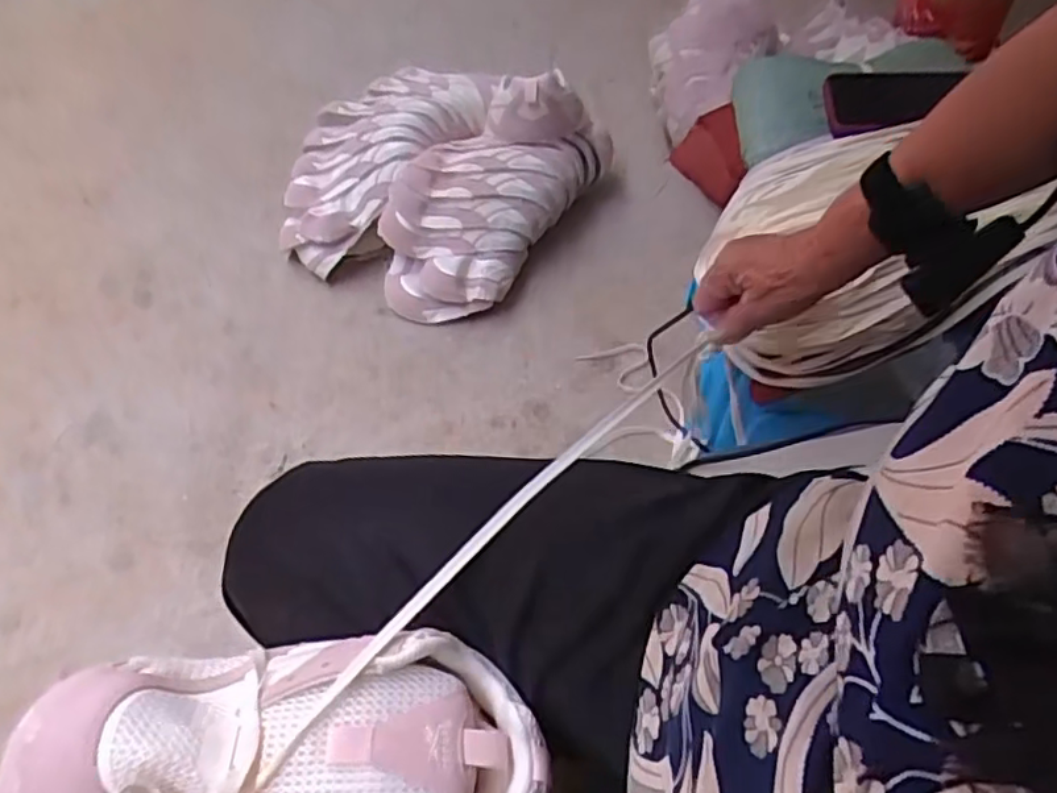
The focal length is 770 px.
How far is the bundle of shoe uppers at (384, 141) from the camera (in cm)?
115.2
